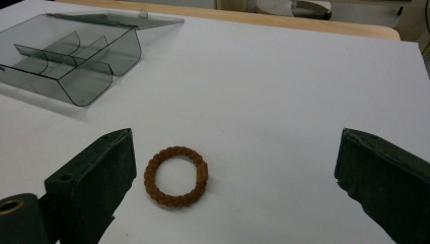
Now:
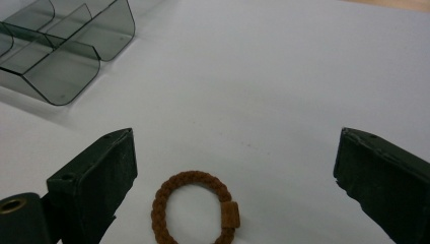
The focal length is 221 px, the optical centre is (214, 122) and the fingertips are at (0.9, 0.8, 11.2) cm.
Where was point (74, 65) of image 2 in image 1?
[92, 79]
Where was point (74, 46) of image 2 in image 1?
[93, 64]
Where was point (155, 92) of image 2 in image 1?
[154, 97]
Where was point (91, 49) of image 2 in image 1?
[107, 66]
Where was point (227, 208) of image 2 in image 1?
[200, 169]
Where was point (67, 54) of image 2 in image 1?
[87, 71]
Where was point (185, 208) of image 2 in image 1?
[170, 174]
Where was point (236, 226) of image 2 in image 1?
[205, 180]
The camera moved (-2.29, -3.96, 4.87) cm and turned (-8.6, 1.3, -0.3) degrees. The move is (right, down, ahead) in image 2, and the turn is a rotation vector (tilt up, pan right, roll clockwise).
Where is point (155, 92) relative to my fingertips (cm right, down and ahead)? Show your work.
Same point in image 1: (154, 97)
Lens distortion: small
With the camera's turn undone = (154, 97) rotated by (8.6, -1.3, 0.3) degrees = (147, 62)
Shift in y = 62 − 92 = -30 px
Pixels from centre = 62 − 122 = -60 px
Depth = (focal length × move down − pixels from centre × move ahead) ÷ shift = (221 × (-3.96) − (-60) × 4.87) ÷ (-30) = (-875.16 − (-292.2)) ÷ (-30) = -582.96 ÷ (-30) = 19.4 cm
Right of the camera = (x − centre x) × depth ÷ focal length = (155 − 214) × 19.4 ÷ 221 = -5.2 cm
Down from the camera = (y − centre y) × depth ÷ focal length = (92 − 122) × 19.4 ÷ 221 = -2.6 cm
From the fingertips = (right, down, depth) − fingertips = (-5.2, -2.6, 19.4) − (0.9, 0.8, 11.2) = (-6.1, -3.4, 8.2) cm
Between the fingers? no
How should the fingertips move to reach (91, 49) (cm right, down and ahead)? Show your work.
Same point in image 1: (107, 66)
Lens distortion: small
With the camera's turn undone = (107, 66) rotated by (8.6, -1.3, 0.3) degrees = (95, 27)
Shift in y = 27 − 49 = -22 px
Pixels from centre = 27 − 122 = -95 px
Depth = (focal length × move down − pixels from centre × move ahead) ÷ shift = (221 × (-3.96) − (-95) × 4.87) ÷ (-22) = (-875.16 − (-462.65)) ÷ (-22) = -412.51 ÷ (-22) = 18.8 cm
Right of the camera ≈ -10.6 cm
Down from the camera ≈ -6.3 cm
From the fingertips = (right, down, depth) − fingertips = (-10.6, -6.3, 18.8) − (0.9, 0.8, 11.2) = (-11.5, -7.1, 7.6) cm
Between the fingers? no
